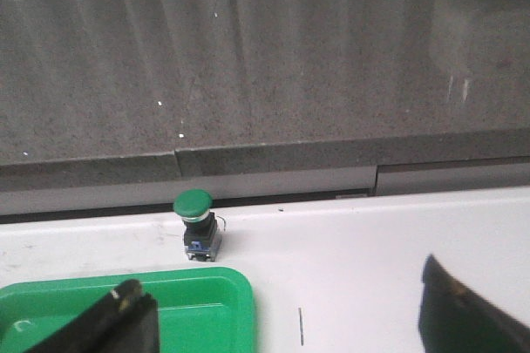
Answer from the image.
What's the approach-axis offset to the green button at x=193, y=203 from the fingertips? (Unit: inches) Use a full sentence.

Projected onto the approach axis, the distance from the fingertips to the green button at x=193, y=203 comes to 11.5 inches.

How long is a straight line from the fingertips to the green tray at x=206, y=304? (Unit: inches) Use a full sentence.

The distance from the fingertips to the green tray at x=206, y=304 is 12.5 inches.

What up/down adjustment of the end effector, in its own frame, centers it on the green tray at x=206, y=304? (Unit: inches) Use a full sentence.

The TCP, moving up or down in gripper coordinates to center on the green tray at x=206, y=304, needs to go 7.0 inches down.

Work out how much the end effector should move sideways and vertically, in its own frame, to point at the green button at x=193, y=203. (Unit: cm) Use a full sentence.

Aligning the claw with the green button at x=193, y=203 in the gripper's own frame takes 8.7 centimetres to the left and 9.0 centimetres down.

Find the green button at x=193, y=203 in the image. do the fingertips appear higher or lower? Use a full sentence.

In the image, the fingertips appear lower than the green button at x=193, y=203.

